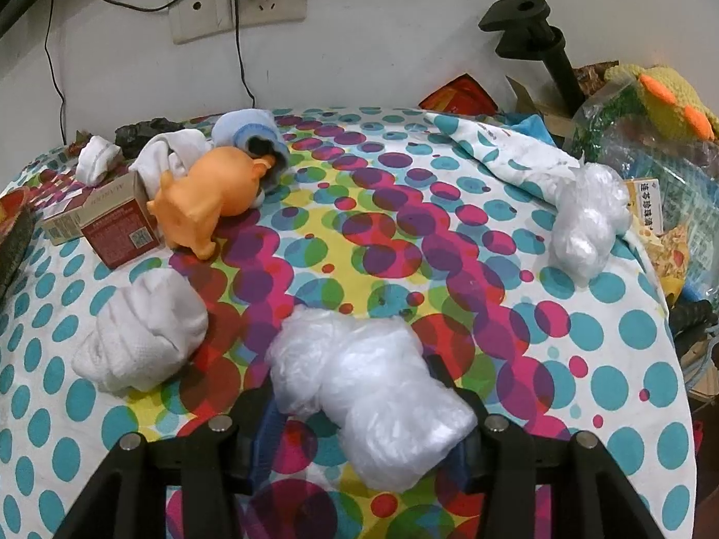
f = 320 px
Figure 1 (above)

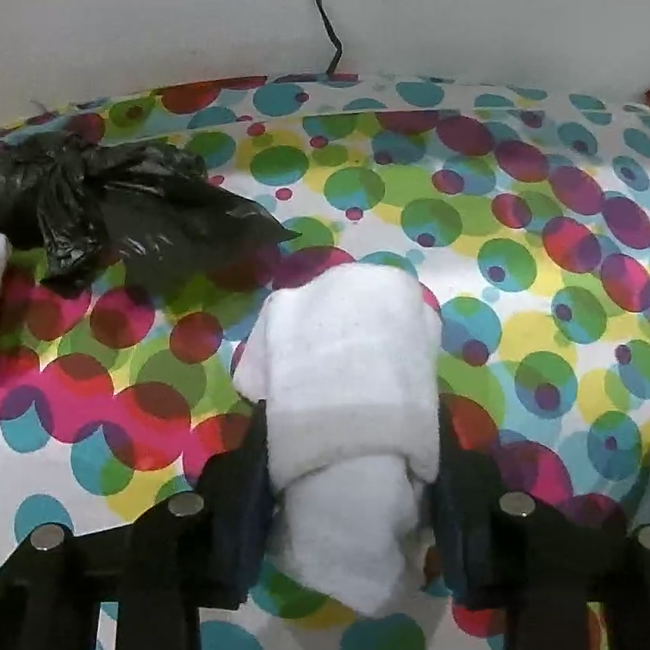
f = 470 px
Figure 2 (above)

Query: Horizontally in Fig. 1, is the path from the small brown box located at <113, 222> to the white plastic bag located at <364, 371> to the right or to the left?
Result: right
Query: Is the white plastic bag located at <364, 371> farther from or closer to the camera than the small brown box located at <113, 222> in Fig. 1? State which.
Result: closer
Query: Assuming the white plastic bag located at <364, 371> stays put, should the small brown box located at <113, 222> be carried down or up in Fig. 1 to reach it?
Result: down
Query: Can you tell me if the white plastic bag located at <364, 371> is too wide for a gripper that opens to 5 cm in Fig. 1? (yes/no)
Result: no
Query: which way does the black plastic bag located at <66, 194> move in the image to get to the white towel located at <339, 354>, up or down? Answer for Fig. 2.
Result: down
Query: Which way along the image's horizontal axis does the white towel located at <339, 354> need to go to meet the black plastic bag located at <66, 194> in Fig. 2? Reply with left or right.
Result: left
